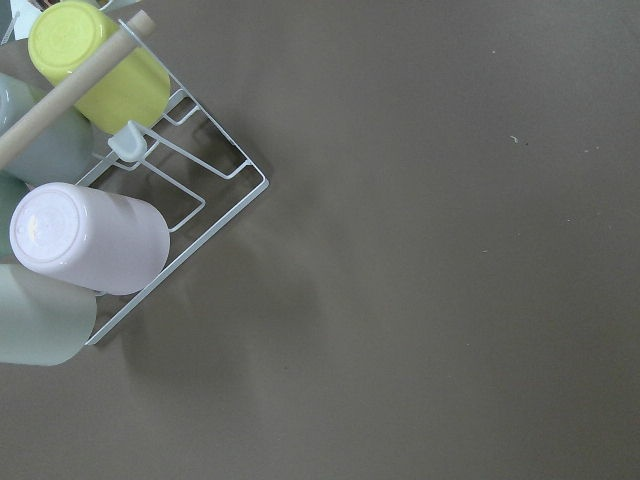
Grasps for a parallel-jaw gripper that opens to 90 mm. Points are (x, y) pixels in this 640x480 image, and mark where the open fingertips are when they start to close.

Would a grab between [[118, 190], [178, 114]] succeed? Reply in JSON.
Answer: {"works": true}

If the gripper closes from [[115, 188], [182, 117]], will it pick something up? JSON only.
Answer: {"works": true}

